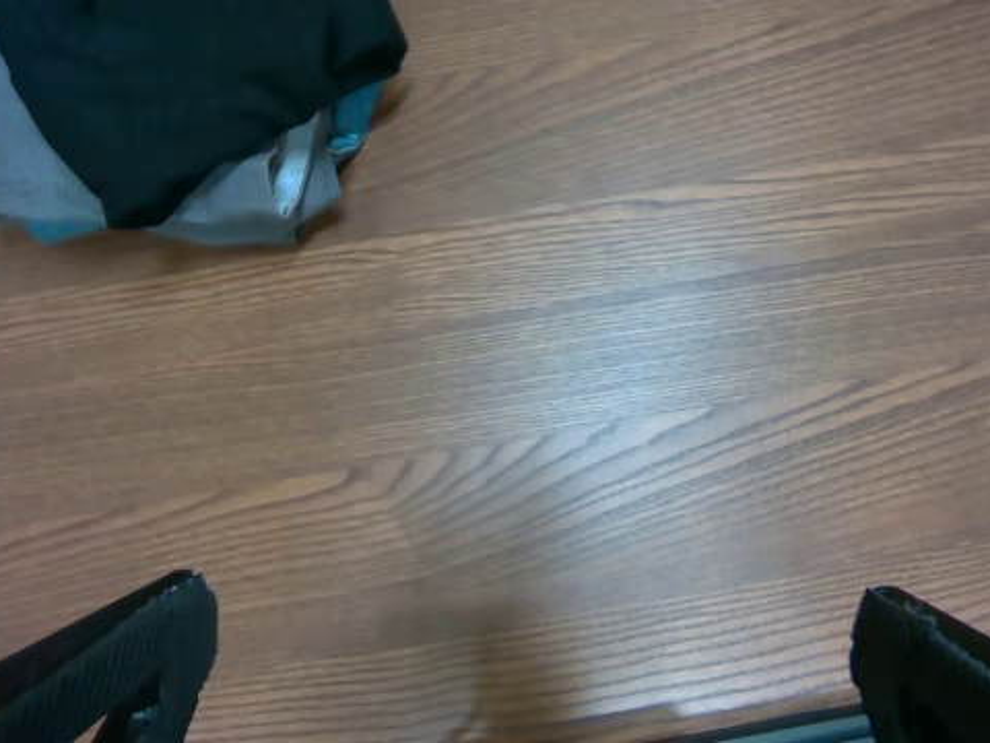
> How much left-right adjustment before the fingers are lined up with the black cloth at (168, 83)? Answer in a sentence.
The left-right offset of the black cloth at (168, 83) with respect to the end effector is 0.211 m left.
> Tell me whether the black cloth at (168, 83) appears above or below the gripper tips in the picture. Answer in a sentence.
The black cloth at (168, 83) appears above the gripper tips in the picture.
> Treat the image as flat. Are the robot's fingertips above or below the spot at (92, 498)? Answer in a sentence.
The robot's fingertips appear below the spot at (92, 498) in the image.
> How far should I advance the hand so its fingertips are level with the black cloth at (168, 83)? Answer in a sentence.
The approach-axis offset between the TCP and the black cloth at (168, 83) is 0.341 m.
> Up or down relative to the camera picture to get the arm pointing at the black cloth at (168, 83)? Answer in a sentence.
As shown by the wrist cam, the gripper reaches the black cloth at (168, 83) in aim by moving up.
